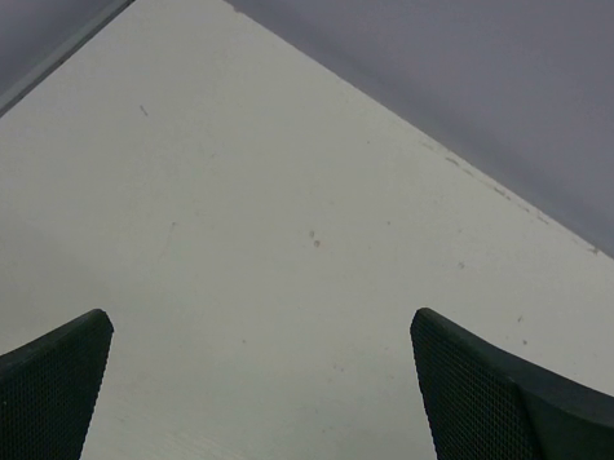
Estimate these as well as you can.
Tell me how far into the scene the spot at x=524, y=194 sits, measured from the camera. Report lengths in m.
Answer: It's roughly 0.691 meters from the lens.
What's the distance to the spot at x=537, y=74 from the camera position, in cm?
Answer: Somewhere near 59.9 centimeters.
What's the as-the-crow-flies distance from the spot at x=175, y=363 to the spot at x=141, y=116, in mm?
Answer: About 251 millimeters, straight-line.
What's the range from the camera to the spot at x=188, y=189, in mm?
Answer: Around 482 millimeters.
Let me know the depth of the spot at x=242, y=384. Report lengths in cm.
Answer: Its depth is about 41.0 centimeters.
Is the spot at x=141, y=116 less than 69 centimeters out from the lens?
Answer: yes
